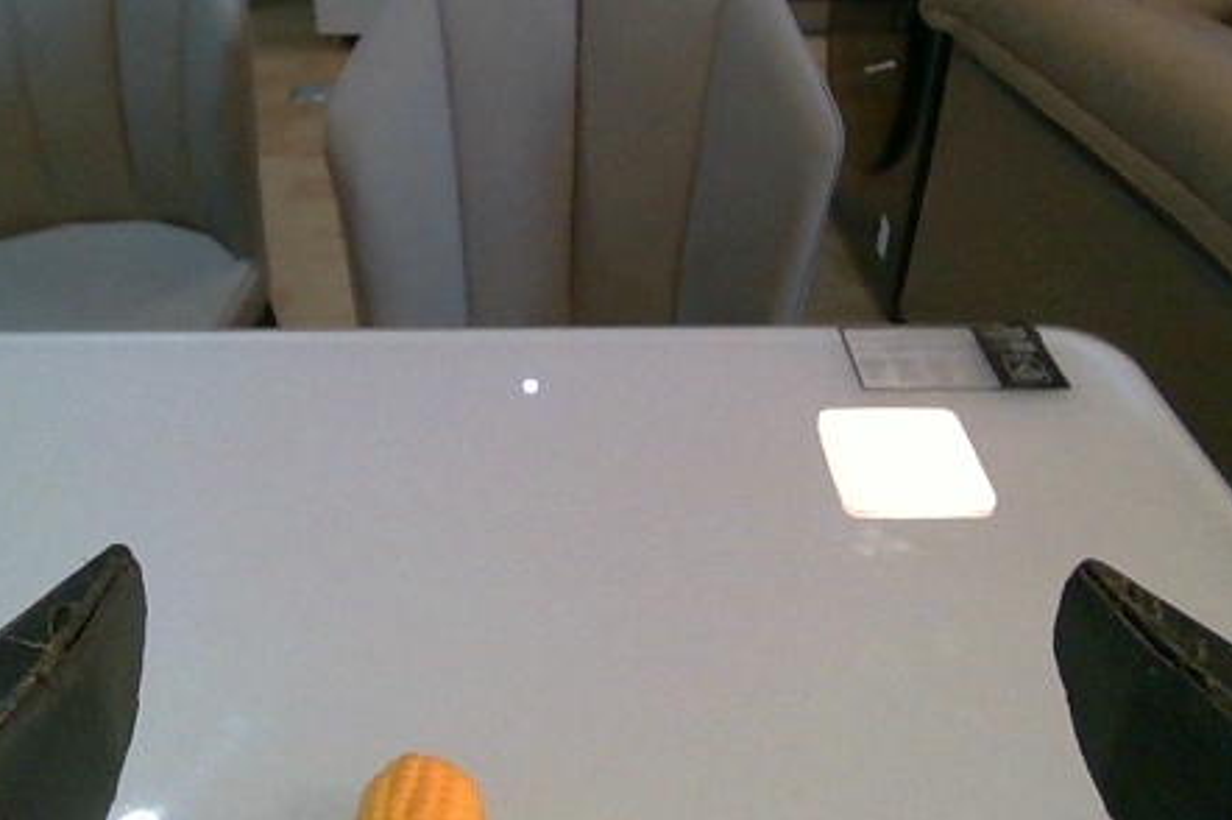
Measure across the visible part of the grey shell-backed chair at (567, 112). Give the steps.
Real span: about 46.4 cm
Edges: (327, 115), (837, 109)
Span in the image = sqrt((837 - 327)^2 + (115 - 109)^2) = 510 px
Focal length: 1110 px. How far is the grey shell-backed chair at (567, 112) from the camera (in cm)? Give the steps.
Distance from the camera = focal length * real span / span in the image = 1110 * 46.4 / 510 = 101.0 cm
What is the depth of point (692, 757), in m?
0.48
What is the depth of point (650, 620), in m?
0.56
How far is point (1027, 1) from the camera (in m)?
1.49
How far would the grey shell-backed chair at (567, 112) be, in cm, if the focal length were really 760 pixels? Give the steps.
Distance from the camera = focal length * real span / span in the image = 760 * 46.4 / 510 = 69.1 cm
